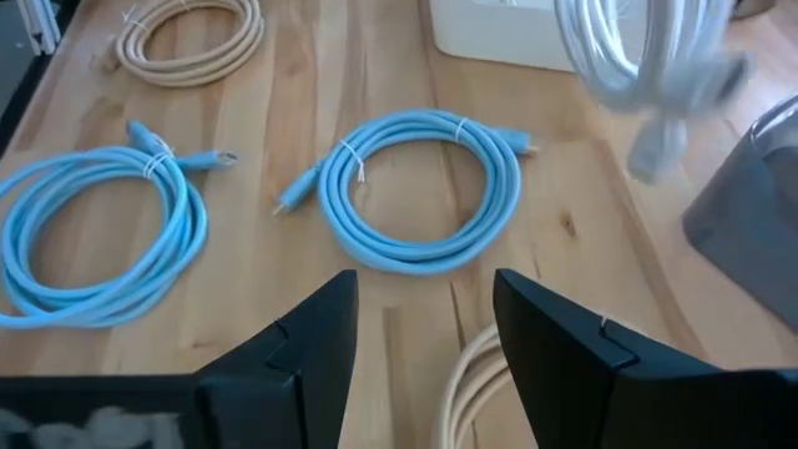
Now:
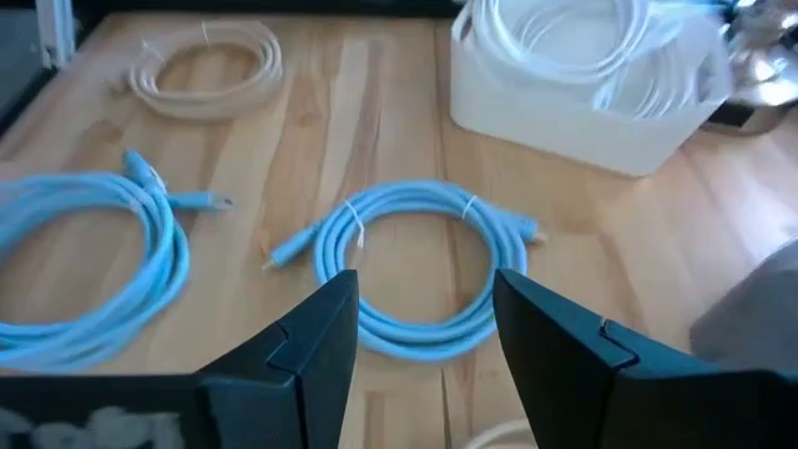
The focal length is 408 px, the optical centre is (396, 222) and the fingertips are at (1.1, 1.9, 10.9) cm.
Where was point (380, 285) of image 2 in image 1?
[385, 212]
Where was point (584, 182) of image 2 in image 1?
[571, 90]
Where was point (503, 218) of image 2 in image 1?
[494, 138]
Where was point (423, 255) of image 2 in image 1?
[422, 179]
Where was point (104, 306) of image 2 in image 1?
[137, 264]
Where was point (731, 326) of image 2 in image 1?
[723, 209]
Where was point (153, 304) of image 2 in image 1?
[182, 257]
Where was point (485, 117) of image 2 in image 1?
[469, 40]
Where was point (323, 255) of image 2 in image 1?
[328, 192]
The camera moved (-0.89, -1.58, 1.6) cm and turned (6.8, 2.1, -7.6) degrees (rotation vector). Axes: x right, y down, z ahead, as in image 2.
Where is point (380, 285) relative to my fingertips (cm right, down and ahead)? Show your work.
Match in image 1: (385, 212)
Lens distortion: small
Without the rotation = (385, 212) rotated by (-6.8, -2.1, 7.6) degrees = (368, 258)
Parallax in y = 258 - 285 = -27 px
Pixels from centre = 258 - 222 = 36 px
Depth = (focal length · move down - pixels from centre · move ahead) / parallax = (408 · (-1.58) - 36 · 1.6) / (-27) = (-644.64 - 57.6) / (-27) = -702.24 / (-27) = 26.0 cm
Right of the camera = (x - centre x) · depth / focal length = (380 - 396) · 26.0 / 408 = -1.0 cm
Down from the camera = (y - centre y) · depth / focal length = (285 - 222) · 26.0 / 408 = 4.0 cm
From the fingertips = (right, down, depth) - fingertips = (-1.0, 4.0, 26.0) - (1.1, 1.9, 10.9) = (-2.1, 2.1, 15.1) cm
Between the fingers? no
